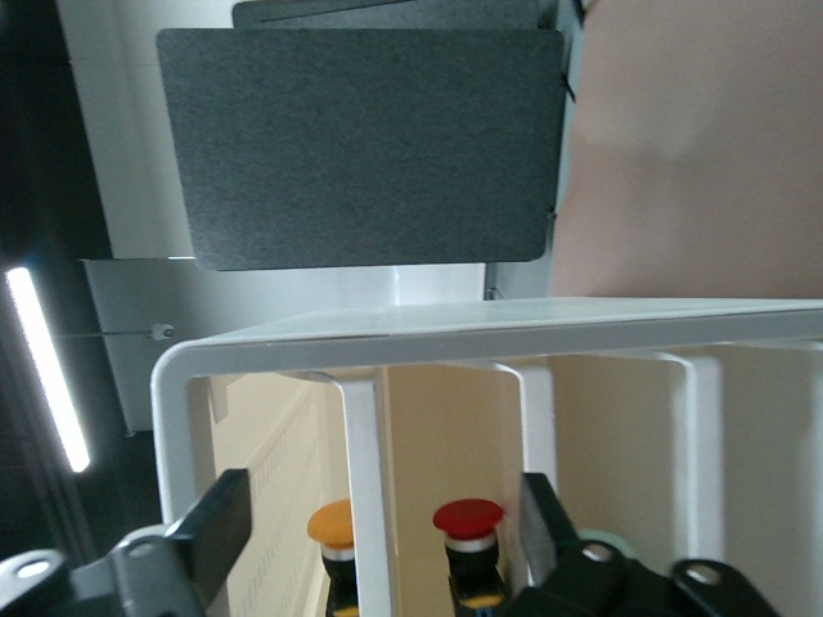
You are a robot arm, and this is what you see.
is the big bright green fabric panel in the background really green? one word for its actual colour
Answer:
Grey
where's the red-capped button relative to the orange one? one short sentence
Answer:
The red-capped button is in the compartment next to the orange one's.
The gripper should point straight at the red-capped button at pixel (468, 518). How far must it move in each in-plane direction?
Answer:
right: 3.9 cm, down: 5.7 cm
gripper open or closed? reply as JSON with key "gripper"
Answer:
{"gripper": "open"}
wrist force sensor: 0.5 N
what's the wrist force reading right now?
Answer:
0.5 N
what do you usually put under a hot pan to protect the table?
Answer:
A trivet
